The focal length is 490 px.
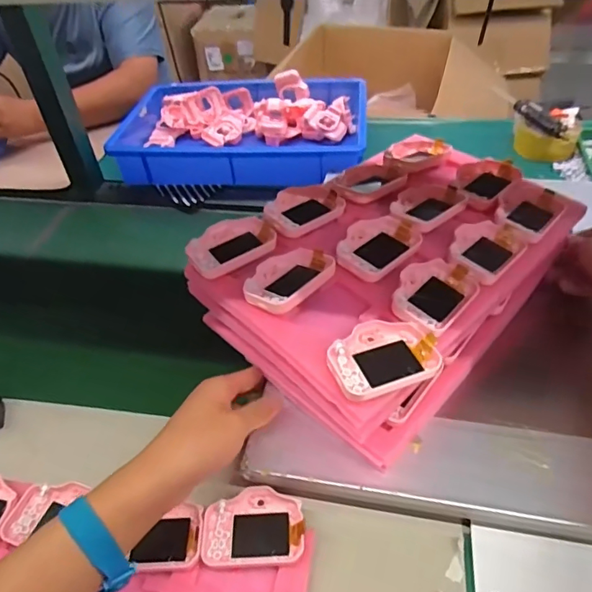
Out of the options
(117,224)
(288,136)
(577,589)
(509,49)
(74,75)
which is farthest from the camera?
(509,49)

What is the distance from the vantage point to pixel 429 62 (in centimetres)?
150.4

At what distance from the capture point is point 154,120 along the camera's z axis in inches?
37.55

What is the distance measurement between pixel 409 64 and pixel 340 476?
4.748 feet

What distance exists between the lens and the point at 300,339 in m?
0.398

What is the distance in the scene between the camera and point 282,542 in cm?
41.1

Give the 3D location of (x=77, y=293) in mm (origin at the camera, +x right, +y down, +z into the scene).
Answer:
(-344, -3, 773)

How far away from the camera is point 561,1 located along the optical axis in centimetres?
179.2

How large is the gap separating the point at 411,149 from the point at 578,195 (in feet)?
0.971

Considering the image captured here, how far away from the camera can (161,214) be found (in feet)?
2.677

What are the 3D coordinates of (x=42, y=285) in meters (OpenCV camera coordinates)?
(-0.375, -0.015, 0.725)

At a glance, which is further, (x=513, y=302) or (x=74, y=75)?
(x=74, y=75)

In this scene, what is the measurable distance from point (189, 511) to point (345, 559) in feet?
0.453

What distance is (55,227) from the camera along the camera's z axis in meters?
0.812

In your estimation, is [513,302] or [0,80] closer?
[513,302]

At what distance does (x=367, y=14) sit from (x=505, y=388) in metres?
2.014

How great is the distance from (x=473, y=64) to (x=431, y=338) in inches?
45.16

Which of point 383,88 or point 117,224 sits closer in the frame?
point 117,224

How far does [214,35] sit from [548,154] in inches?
69.97

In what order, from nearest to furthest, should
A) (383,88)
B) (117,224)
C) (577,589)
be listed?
(577,589) < (117,224) < (383,88)

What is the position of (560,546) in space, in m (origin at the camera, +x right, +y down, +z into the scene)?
(0.220, 0.208, 0.408)

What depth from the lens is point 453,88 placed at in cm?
118.9

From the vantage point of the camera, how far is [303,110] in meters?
0.929
